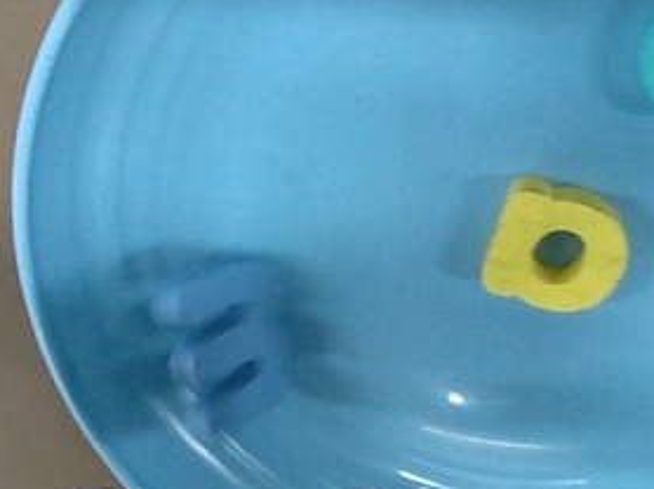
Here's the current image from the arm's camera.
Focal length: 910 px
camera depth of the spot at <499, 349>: 18.9 cm
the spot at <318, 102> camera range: 16.9 cm
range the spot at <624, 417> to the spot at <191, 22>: 11.8 cm
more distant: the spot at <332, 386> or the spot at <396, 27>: The spot at <332, 386>
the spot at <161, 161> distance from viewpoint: 17.6 cm
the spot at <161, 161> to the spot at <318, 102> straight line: 3.3 cm
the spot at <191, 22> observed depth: 16.0 cm
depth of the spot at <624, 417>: 19.2 cm
